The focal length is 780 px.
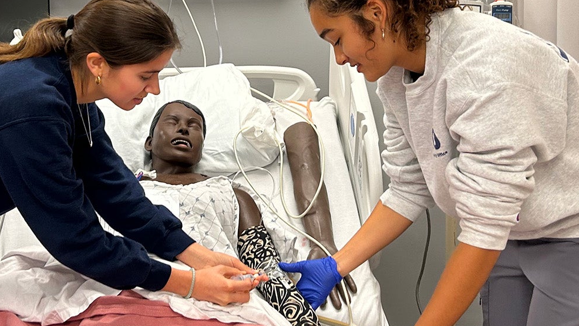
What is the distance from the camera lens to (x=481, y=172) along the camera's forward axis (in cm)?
140

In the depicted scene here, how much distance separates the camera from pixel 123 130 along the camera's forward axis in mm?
2675

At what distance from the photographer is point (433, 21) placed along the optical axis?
149 centimetres

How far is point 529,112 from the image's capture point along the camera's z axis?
1391mm

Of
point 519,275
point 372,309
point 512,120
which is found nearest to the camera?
point 512,120

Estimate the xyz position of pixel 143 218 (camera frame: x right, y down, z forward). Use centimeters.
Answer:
(-35, 13, 185)

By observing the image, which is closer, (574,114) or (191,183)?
(574,114)

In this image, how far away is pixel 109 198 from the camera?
1.82 metres

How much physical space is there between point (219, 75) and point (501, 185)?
5.04ft

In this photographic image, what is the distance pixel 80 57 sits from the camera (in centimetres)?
155

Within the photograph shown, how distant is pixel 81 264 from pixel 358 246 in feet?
2.20

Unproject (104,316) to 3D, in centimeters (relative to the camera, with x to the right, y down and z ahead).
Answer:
(-40, 34, 168)

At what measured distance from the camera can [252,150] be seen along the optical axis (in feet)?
8.51

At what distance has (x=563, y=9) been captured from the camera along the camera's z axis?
210 centimetres

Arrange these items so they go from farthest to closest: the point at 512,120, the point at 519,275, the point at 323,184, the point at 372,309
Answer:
the point at 323,184, the point at 372,309, the point at 519,275, the point at 512,120

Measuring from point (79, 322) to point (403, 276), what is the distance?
1.80m

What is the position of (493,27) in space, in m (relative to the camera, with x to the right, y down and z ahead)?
(0.36, -0.24, 1.44)

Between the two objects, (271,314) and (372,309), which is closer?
(271,314)

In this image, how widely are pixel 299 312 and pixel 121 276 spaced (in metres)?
0.49

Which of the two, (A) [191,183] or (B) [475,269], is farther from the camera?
(A) [191,183]

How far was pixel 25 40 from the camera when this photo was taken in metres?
1.57

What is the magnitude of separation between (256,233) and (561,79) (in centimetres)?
106

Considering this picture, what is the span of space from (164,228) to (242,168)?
74cm
